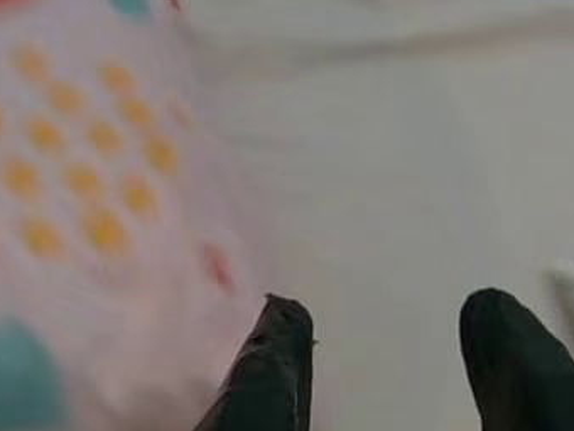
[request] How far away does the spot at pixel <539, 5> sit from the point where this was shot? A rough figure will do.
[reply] 0.46 m
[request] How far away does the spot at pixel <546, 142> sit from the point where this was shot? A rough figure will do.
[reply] 0.40 m
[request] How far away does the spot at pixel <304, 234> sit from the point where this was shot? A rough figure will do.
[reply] 0.39 m
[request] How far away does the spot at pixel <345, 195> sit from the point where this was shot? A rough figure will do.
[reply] 0.41 m
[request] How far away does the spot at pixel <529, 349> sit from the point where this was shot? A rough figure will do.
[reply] 0.08 m
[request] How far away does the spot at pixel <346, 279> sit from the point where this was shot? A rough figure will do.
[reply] 0.37 m
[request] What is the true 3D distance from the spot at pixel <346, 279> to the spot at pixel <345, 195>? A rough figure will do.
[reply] 0.06 m
